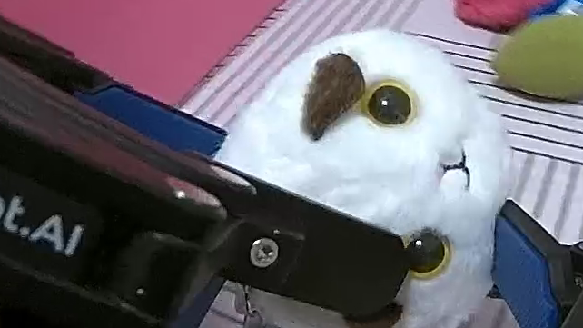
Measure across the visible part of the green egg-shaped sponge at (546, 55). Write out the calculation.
Physical span ≈ 3.8 cm
Opposite edges: (546, 16), (546, 98)
Span in the image = 98 - 16 = 82 px
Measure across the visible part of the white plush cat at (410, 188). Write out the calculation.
Physical span ≈ 6.0 cm
Opposite edges: (289, 65), (491, 269)
Span in the image = √((491 - 289)² + (269 - 65)²) = 287 px
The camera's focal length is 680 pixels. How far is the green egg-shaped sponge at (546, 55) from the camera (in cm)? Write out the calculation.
Distance = focal length · physical span / span in the image = 680 · 3.8 / 82 = 31.5 cm
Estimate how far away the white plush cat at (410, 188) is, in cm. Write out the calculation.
Distance = focal length · physical span / span in the image = 680 · 6.0 / 287 = 14.2 cm
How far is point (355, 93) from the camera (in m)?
0.132
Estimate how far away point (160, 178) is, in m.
0.078
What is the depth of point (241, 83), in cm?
34.5
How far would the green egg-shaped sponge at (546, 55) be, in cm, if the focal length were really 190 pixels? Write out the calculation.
Distance = focal length · physical span / span in the image = 190 · 3.8 / 82 = 8.8 cm
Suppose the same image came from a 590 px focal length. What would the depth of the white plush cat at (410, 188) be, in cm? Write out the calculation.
Distance = focal length · physical span / span in the image = 590 · 6.0 / 287 = 12.3 cm
